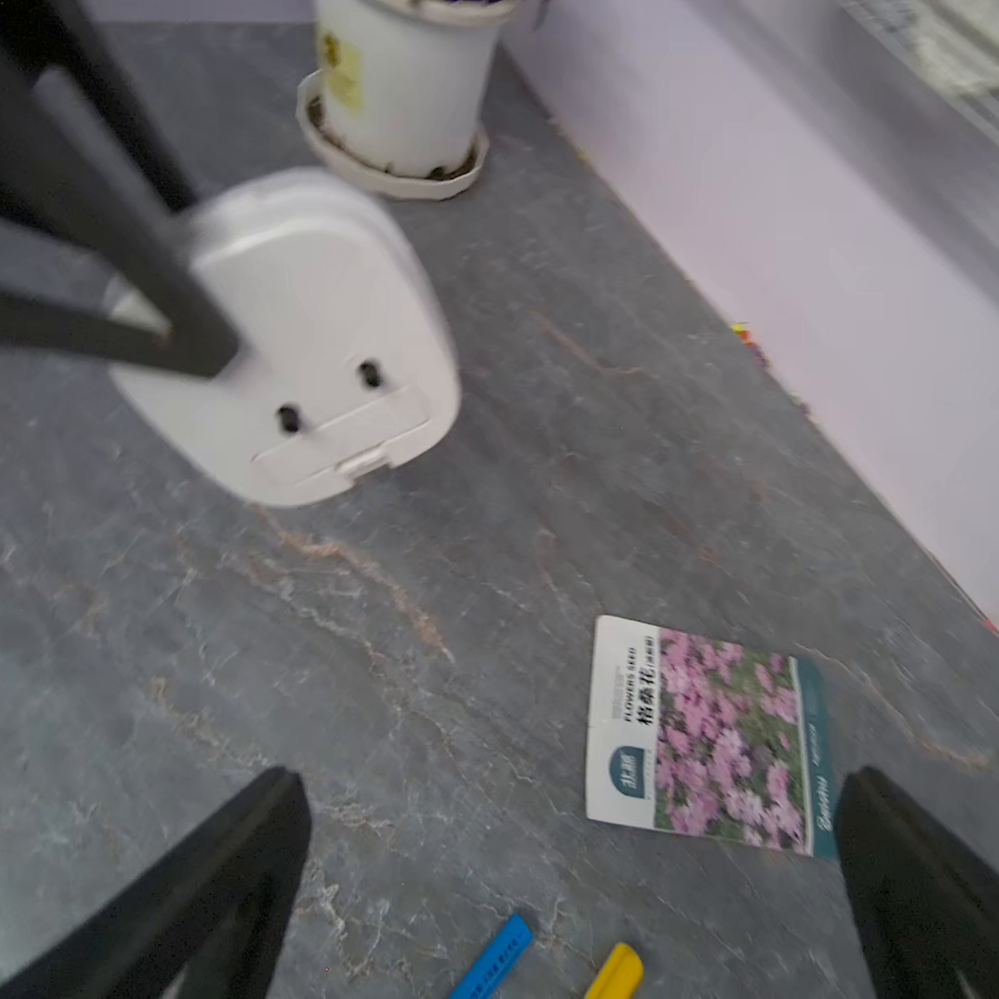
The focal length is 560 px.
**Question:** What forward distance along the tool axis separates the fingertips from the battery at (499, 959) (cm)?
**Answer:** 8.0 cm

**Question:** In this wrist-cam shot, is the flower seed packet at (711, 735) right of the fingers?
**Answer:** yes

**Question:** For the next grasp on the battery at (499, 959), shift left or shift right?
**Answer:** left

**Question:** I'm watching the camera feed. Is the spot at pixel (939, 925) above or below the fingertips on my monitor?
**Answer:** below

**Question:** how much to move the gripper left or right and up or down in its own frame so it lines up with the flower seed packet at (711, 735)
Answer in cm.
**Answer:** 8.9 cm right, then 20.2 cm down

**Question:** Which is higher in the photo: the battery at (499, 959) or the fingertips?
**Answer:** the fingertips

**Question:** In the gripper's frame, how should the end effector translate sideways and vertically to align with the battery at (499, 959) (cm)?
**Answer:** 3.3 cm left, then 21.6 cm down

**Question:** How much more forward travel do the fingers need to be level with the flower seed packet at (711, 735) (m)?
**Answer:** 0.189 m

